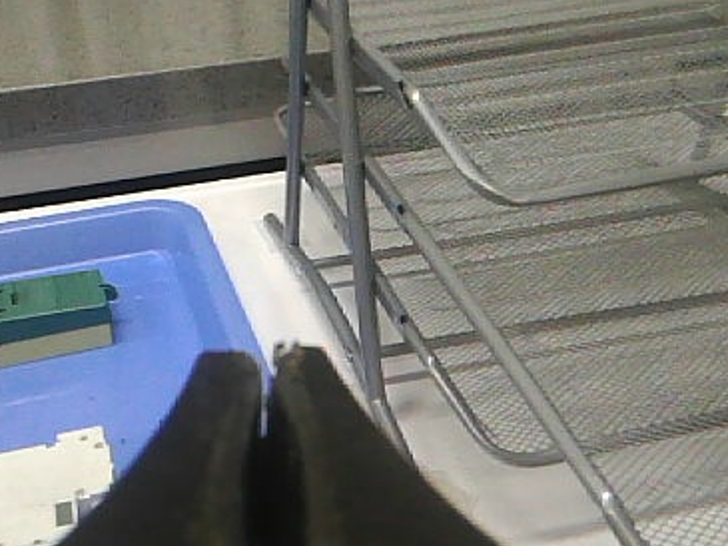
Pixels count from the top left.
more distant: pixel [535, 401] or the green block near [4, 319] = green block near [4, 319]
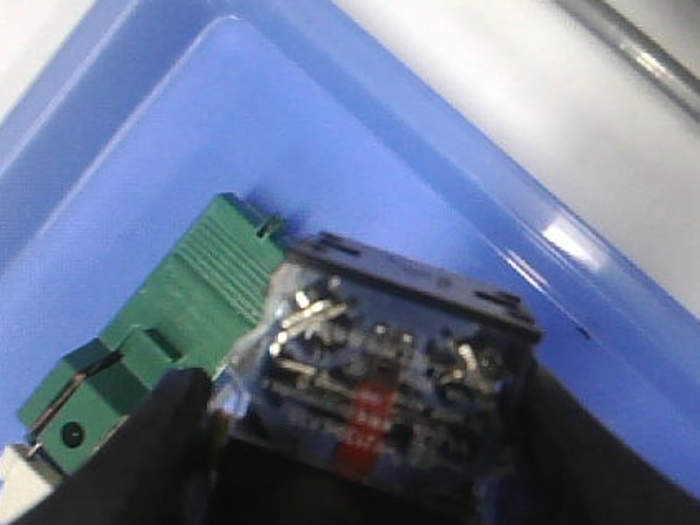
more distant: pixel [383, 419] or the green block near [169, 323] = green block near [169, 323]
